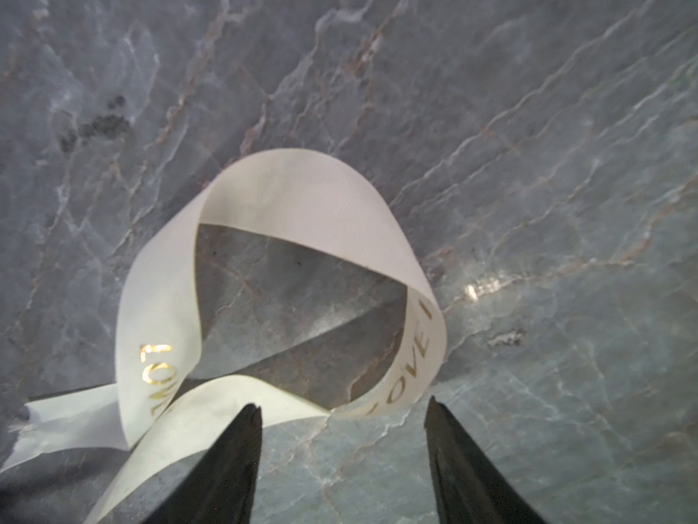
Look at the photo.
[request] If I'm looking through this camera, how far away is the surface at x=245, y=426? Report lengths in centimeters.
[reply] 8 centimeters
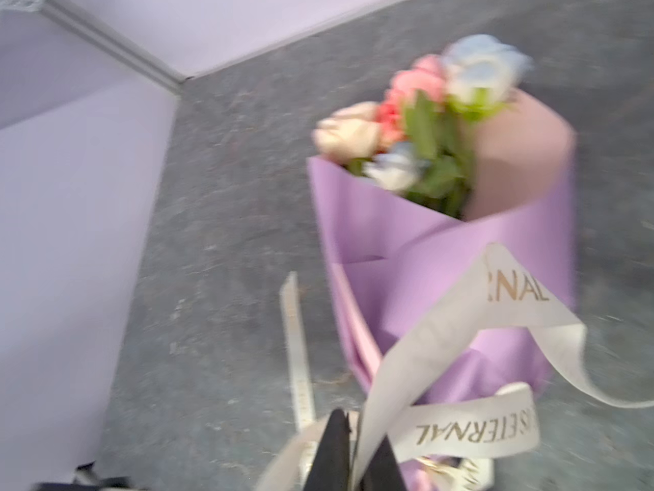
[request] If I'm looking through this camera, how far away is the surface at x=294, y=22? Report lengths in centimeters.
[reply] 53 centimeters
